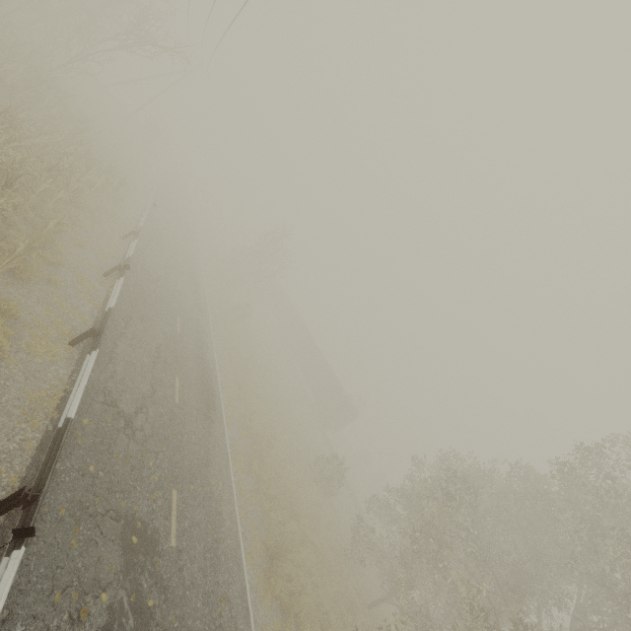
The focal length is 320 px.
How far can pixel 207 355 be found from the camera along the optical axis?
18297mm

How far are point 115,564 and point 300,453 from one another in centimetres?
1926

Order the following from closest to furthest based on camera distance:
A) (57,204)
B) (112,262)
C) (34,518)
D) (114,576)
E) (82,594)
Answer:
(34,518), (82,594), (114,576), (57,204), (112,262)

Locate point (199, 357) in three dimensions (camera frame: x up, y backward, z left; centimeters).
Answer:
(-225, -1691, 621)

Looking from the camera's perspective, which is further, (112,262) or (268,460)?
(268,460)

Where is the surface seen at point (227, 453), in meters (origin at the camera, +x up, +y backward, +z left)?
(-5.99, -13.75, 3.85)

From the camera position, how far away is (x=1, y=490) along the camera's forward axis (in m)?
5.55

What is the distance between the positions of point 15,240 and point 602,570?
21847 millimetres

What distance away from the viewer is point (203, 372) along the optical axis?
1628 centimetres

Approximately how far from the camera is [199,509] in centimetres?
974

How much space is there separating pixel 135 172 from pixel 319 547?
32044 mm

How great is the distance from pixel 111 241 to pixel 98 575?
14.5m

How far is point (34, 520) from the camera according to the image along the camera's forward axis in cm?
491

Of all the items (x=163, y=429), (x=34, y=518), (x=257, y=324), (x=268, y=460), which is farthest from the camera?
(x=257, y=324)

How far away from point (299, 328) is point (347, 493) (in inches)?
1016

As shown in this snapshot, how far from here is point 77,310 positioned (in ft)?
33.9

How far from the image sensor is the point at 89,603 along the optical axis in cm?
559

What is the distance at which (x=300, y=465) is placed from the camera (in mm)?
23641

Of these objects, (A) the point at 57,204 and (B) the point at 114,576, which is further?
(A) the point at 57,204

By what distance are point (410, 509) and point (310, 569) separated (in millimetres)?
6095

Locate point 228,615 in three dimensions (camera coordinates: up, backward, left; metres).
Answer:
(-7.98, -8.39, 2.32)

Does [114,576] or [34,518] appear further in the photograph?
[114,576]
